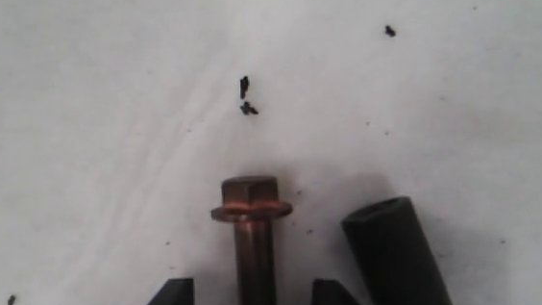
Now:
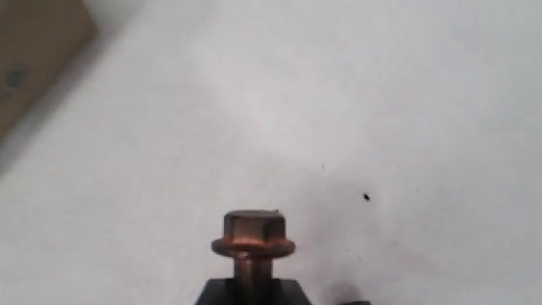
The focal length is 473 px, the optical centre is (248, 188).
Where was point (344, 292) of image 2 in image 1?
[368, 188]
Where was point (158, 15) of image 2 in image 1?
out of view
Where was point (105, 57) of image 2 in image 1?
out of view
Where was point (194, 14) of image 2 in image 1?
out of view
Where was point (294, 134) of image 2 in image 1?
out of view
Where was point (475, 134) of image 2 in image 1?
out of view
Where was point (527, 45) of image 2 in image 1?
out of view
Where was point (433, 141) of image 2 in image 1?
out of view
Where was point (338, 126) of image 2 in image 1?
out of view
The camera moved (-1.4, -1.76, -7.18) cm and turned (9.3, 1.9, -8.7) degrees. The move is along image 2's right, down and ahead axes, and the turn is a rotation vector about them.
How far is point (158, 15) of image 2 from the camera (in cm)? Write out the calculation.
In image 1: out of view, so can't triangulate
Estimated depth ≈ 20.4 cm
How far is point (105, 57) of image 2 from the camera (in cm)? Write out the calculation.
In image 1: out of view, so can't triangulate
Estimated depth ≈ 20.1 cm
